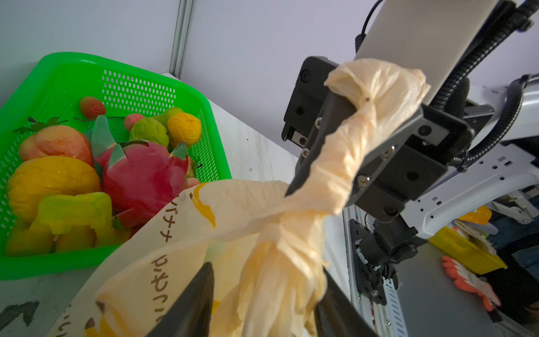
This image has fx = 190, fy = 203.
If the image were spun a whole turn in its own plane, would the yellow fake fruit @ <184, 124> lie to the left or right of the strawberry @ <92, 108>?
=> right
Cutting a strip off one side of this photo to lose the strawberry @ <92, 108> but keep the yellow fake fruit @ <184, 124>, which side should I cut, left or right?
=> left
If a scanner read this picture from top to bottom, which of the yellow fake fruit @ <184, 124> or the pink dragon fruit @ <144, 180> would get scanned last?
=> the pink dragon fruit
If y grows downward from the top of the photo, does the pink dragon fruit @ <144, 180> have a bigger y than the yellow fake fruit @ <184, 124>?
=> yes
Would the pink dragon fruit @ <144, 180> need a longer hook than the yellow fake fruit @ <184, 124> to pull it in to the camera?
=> no
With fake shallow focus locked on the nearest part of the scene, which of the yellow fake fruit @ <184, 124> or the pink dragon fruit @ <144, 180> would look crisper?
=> the pink dragon fruit
